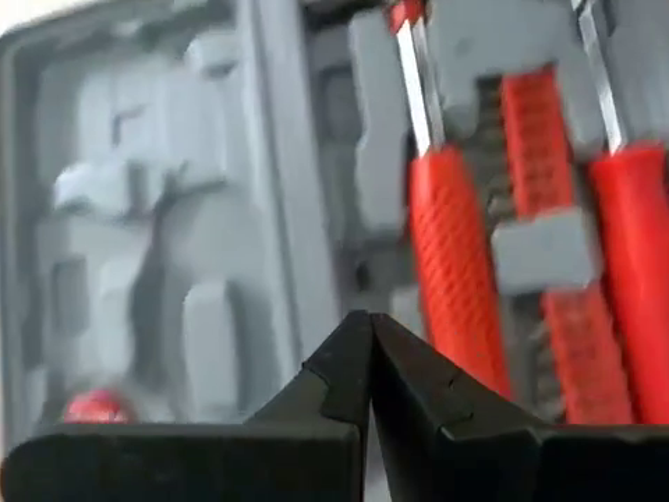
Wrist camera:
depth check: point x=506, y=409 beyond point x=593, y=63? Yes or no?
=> no
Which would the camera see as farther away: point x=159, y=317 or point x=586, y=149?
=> point x=159, y=317
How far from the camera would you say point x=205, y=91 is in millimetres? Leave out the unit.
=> 185
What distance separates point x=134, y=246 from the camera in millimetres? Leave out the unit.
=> 188
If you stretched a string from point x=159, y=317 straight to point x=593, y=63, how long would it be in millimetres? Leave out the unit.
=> 180
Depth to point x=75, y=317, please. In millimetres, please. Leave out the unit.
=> 188
